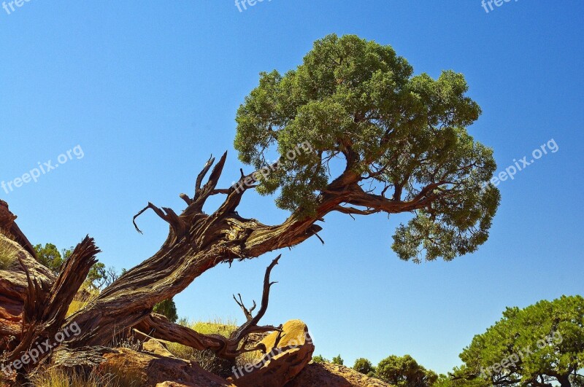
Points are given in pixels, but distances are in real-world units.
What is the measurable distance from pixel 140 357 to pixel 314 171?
671 cm

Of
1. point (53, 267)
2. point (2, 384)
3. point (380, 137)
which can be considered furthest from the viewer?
point (53, 267)

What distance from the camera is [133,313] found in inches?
567

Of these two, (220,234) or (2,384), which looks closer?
(2,384)

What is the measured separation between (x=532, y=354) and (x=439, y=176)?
19.3 feet

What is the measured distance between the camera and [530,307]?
1443 cm

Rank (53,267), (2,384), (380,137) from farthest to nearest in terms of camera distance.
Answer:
(53,267), (380,137), (2,384)

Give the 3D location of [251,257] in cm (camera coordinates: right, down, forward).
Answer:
(-113, 180, 1505)

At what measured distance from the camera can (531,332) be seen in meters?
13.7

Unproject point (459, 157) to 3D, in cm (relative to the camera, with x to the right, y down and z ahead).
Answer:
(521, -111, 1670)

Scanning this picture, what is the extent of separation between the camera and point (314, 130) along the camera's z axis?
46.7 feet

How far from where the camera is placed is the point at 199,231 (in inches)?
640

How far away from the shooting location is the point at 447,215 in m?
17.4

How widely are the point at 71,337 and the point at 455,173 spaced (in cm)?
1191

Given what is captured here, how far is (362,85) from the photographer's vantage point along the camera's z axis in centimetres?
1492

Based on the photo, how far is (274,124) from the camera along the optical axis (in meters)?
17.1

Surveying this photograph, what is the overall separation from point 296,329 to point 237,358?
210 cm

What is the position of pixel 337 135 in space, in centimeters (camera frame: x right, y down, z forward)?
(123, -156, 1452)

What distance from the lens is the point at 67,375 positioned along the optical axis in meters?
11.5

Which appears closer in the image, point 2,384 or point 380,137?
point 2,384

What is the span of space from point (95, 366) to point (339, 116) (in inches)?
334

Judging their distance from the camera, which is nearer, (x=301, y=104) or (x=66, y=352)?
(x=66, y=352)

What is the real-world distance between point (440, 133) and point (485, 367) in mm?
6549
